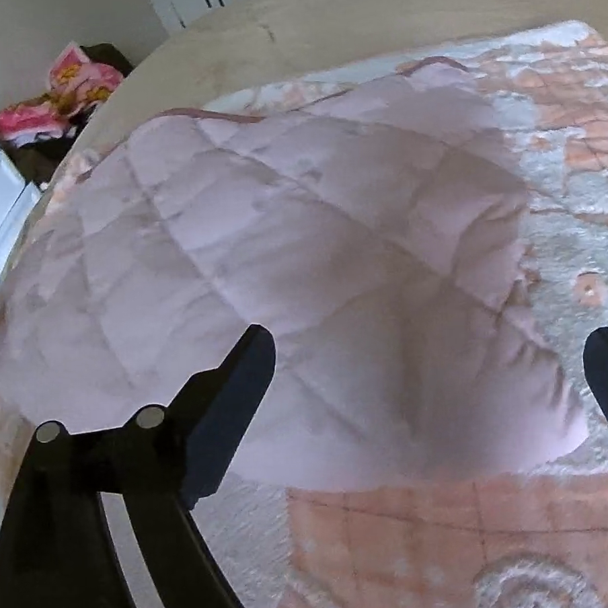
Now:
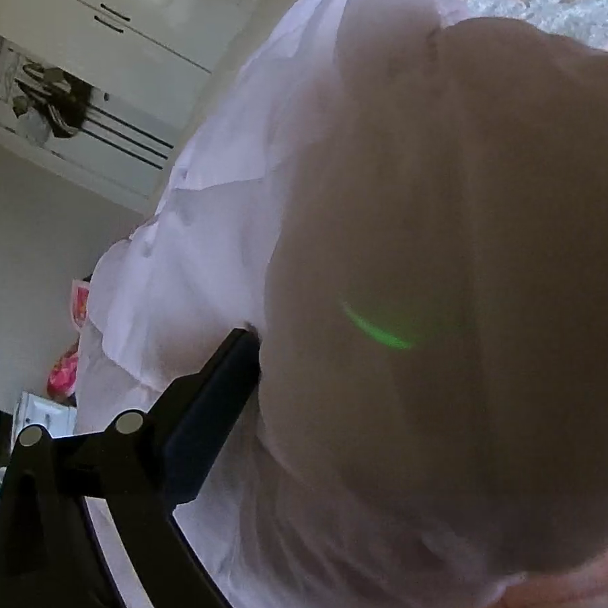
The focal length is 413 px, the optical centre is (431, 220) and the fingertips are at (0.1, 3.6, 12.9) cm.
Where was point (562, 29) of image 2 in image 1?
[564, 239]
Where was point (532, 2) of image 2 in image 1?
[567, 197]
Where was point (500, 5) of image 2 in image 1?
[550, 178]
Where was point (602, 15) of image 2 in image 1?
[591, 248]
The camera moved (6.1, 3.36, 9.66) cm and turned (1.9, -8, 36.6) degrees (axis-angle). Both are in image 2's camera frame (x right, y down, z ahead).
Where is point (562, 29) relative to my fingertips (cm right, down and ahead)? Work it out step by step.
Same point in image 1: (564, 239)
Lens distortion: too large to triangulate
Depth by eye: about 15.7 cm
Right of the camera: about 5.6 cm
Down from the camera: about -8.2 cm
Offset = (right, down, depth) - fingertips = (5.6, -8.2, 15.7) - (0.1, 3.6, 12.9) = (5.5, -11.8, 2.8) cm
Between the fingers? no
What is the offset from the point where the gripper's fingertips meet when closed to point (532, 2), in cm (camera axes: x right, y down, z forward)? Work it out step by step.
Same point in image 1: (567, 197)
Lens distortion: too large to triangulate
Depth by eye: about 17.9 cm
Right of the camera: about 5.0 cm
Down from the camera: about -10.8 cm
Offset = (right, down, depth) - fingertips = (5.0, -10.8, 17.9) - (0.1, 3.6, 12.9) = (4.9, -14.4, 5.0) cm
Between the fingers? no
